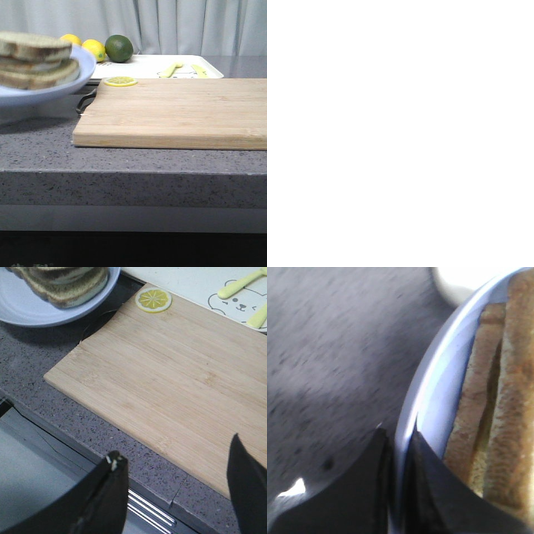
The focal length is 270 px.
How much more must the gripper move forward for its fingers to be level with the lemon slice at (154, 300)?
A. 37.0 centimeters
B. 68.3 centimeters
A.
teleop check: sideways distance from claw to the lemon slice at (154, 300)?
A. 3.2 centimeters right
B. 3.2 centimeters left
B.
